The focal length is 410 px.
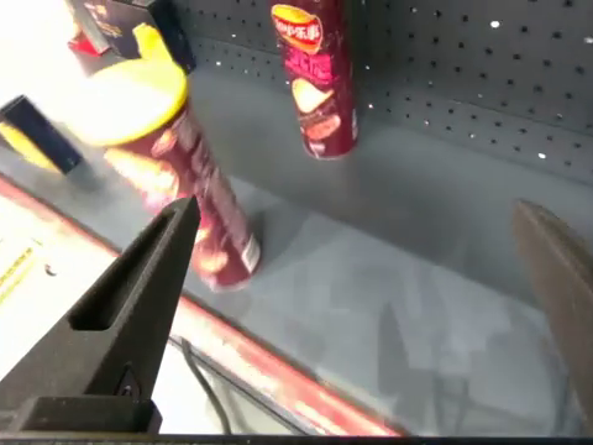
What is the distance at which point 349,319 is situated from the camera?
374 millimetres

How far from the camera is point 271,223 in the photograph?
0.46 m

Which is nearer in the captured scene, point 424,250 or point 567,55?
point 567,55

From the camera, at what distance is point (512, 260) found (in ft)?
1.23

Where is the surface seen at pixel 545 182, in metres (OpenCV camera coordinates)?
(0.268, -0.043, 0.413)

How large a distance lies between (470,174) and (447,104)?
0.09 meters

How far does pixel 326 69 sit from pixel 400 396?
0.30m

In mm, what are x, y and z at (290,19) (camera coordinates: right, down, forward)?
(-4, -173, 344)

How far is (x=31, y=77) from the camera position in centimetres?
73.4

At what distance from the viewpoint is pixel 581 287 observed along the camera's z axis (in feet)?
0.27

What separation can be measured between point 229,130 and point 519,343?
0.44 m

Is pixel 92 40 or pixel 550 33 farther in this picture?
pixel 92 40

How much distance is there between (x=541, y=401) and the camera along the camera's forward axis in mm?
301

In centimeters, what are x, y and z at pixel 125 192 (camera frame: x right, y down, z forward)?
(-21.5, -3.8, 52.9)

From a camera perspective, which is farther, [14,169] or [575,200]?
[14,169]

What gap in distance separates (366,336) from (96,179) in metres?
0.41

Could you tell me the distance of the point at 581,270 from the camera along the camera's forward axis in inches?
3.40

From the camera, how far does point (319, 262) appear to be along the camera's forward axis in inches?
16.37

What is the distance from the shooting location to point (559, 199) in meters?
0.41

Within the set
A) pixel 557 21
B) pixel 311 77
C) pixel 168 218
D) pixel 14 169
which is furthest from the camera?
pixel 14 169

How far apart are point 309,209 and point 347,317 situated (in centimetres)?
13.6

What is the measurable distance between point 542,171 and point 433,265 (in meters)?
0.16

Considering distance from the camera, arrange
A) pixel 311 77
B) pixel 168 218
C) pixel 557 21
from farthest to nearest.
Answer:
pixel 311 77 → pixel 557 21 → pixel 168 218
